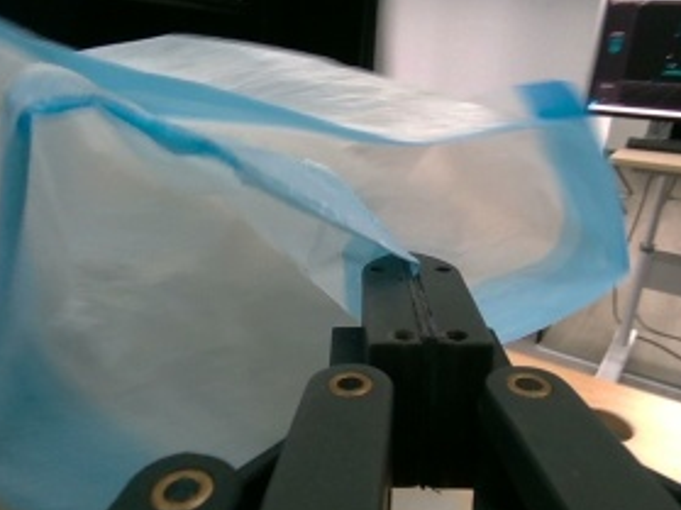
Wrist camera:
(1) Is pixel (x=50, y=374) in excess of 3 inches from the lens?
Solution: yes
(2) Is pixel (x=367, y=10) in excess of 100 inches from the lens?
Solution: no
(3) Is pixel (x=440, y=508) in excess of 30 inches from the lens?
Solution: no
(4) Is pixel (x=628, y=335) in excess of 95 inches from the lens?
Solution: no
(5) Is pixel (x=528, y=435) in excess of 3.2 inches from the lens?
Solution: no
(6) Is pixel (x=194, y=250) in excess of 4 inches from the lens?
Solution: yes
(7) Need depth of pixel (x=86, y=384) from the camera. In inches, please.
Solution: 5.9 inches
